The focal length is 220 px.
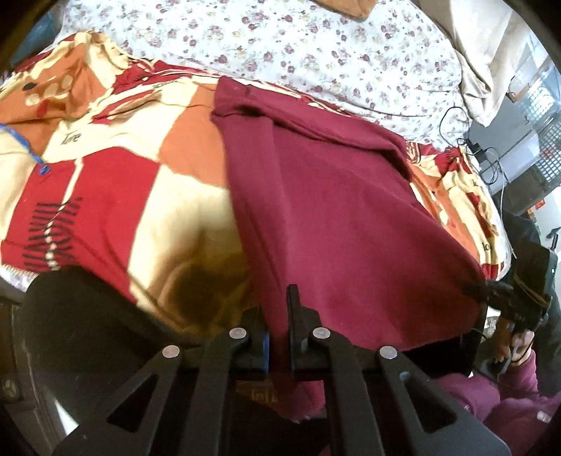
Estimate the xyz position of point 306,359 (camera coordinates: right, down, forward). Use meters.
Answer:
(0.009, 0.045, 0.069)

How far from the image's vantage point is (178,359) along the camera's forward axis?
0.200ft

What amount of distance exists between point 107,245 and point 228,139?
18.8 cm

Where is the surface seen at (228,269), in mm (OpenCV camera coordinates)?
(-52, 34, 209)

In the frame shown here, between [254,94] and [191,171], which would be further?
[254,94]

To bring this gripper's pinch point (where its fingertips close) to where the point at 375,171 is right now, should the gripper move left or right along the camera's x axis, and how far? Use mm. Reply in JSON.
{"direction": "right", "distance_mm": 151}

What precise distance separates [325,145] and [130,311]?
12.95 inches

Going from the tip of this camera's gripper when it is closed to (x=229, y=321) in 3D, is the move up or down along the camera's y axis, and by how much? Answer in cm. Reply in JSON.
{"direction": "down", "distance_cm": 5.0}

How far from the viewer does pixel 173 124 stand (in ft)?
0.811

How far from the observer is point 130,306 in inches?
6.21

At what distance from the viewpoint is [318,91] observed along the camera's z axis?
47.7cm

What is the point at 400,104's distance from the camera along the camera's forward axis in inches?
20.75

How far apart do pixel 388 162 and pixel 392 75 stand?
43.4 centimetres

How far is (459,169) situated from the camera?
0.506m

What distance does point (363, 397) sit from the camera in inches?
1.81

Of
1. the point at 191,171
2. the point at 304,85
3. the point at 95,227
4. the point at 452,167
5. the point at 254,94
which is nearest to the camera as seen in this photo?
the point at 95,227

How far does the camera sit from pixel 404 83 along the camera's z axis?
50.0cm

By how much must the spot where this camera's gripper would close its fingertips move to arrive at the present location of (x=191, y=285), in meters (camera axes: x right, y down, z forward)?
(-0.086, 0.014, 0.061)

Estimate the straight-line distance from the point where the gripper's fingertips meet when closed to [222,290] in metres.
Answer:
0.095

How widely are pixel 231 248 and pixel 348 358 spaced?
169 mm

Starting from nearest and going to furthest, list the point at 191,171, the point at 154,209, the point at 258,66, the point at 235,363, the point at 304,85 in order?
1. the point at 235,363
2. the point at 154,209
3. the point at 191,171
4. the point at 258,66
5. the point at 304,85

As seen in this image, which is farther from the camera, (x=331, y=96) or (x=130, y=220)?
(x=331, y=96)

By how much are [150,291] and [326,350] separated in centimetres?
17.6

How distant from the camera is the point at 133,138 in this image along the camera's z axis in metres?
0.206

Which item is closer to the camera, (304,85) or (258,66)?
(258,66)

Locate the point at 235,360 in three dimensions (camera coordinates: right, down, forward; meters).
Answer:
(-0.017, 0.045, 0.068)

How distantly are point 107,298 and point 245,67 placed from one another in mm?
542
